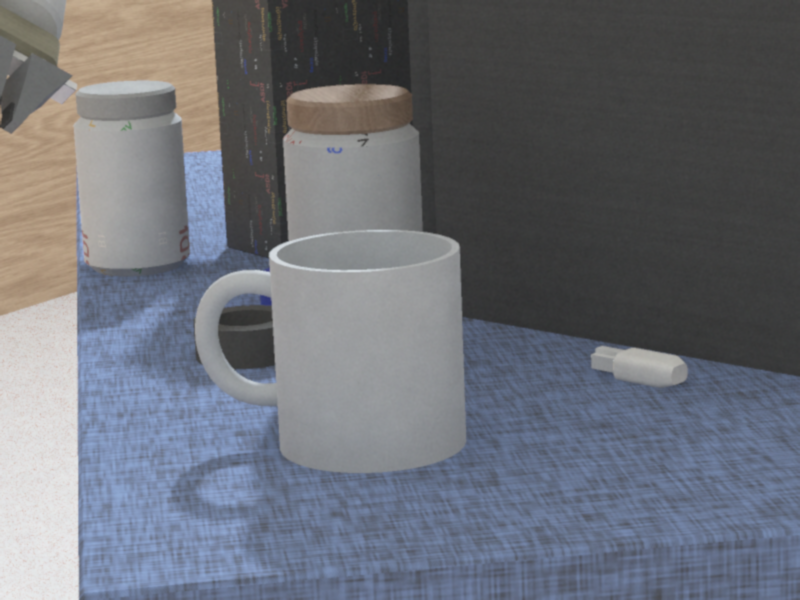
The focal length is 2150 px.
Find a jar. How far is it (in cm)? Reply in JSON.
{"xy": [131, 178], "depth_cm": 121.5}
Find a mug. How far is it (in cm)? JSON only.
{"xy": [355, 348], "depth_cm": 86.1}
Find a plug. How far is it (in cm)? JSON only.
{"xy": [640, 366], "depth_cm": 97.4}
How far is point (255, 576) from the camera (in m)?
0.766
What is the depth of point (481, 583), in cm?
77.6
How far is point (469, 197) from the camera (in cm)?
109.3
